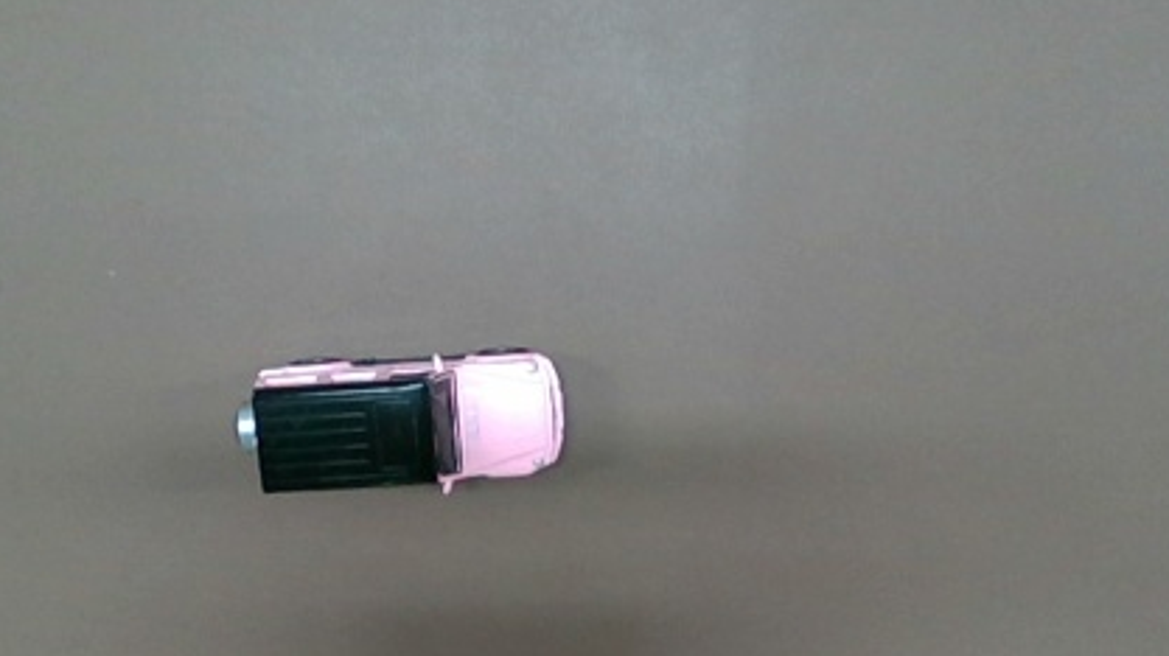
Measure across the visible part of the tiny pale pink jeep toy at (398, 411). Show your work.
True size ≈ 5.1 cm
Edges: (396, 360), (403, 483)
Apparent size = √((403 - 396)² + (483 - 360)²) = 123 px
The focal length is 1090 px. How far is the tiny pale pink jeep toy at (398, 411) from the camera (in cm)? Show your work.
Distance from the camera = focal length × true size / apparent size = 1090 × 5.1 / 123 = 45.2 cm
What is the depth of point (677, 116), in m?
0.452
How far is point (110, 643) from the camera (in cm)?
49.4
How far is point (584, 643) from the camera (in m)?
0.495
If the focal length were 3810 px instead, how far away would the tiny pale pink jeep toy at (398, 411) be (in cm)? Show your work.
Distance from the camera = focal length × true size / apparent size = 3810 × 5.1 / 123 = 158.0 cm
